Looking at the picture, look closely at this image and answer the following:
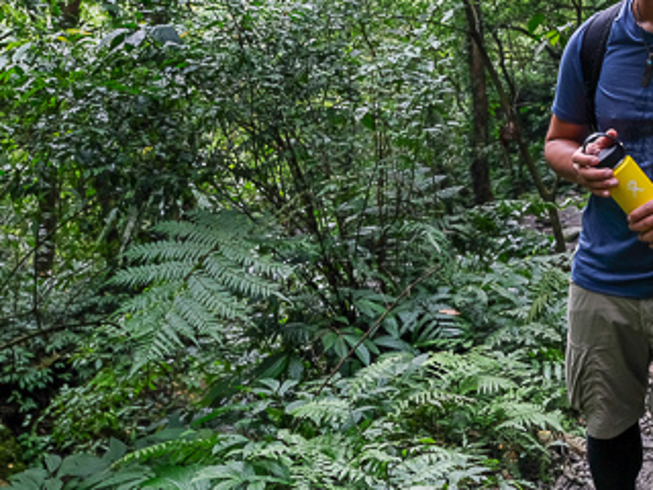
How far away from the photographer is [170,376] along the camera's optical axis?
16.0 ft

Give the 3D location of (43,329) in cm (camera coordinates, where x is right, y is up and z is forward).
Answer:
(-163, -49, 518)

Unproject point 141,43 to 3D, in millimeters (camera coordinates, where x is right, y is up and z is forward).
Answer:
(-934, 1053, 4435)

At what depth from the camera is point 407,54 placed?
477 cm

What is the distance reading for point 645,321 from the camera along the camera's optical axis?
8.59ft

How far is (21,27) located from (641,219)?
3.96 metres

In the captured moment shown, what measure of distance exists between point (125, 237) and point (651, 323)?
9.43 ft

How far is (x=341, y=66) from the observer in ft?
15.3

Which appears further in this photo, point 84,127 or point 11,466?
point 11,466

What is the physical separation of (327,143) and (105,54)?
1244 millimetres

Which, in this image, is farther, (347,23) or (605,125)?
(347,23)

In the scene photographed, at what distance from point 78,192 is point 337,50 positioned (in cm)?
169

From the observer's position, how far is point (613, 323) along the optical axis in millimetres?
2722

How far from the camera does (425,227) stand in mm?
4741

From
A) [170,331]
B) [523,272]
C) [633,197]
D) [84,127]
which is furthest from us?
[523,272]

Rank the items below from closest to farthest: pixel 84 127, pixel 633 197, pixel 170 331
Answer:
pixel 633 197
pixel 170 331
pixel 84 127

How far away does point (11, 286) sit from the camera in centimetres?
573

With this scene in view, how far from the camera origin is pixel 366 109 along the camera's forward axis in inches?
184

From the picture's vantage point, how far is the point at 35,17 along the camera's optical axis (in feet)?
18.0

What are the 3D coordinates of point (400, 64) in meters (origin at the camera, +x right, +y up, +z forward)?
(0.45, 1.07, 4.76)

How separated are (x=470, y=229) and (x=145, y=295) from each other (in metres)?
2.37

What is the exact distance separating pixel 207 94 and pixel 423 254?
1.59 metres

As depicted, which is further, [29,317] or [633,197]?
[29,317]
